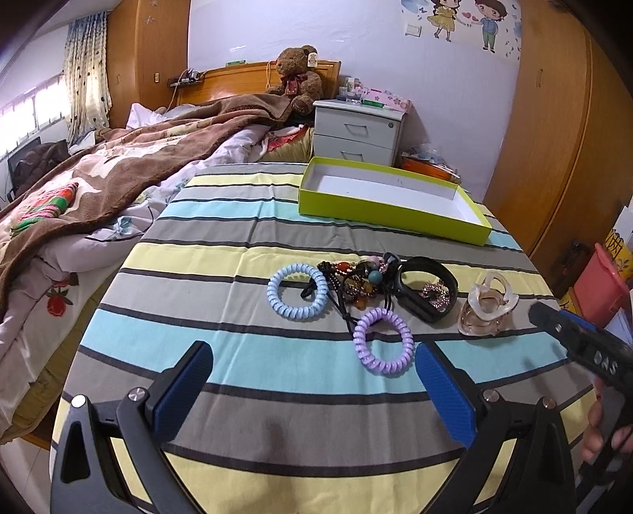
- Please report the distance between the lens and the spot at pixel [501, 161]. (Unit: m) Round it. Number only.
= 0.96
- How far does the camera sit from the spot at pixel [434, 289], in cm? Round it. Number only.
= 21
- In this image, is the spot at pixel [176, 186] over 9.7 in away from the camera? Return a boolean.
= True
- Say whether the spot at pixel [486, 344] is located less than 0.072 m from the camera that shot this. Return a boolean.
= False
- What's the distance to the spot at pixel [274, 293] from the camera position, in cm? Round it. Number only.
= 20
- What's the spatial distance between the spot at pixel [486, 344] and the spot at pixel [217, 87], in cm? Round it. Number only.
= 210
